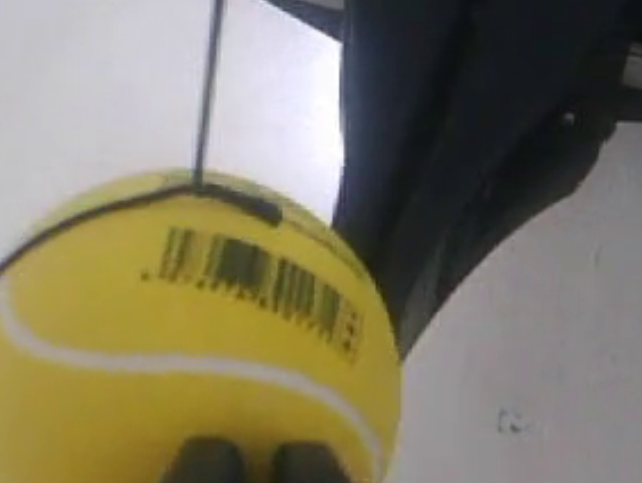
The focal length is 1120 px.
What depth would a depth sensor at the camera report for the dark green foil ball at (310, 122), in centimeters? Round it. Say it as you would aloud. No dark green foil ball in view.
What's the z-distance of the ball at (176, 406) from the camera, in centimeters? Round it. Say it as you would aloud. Twelve centimetres.
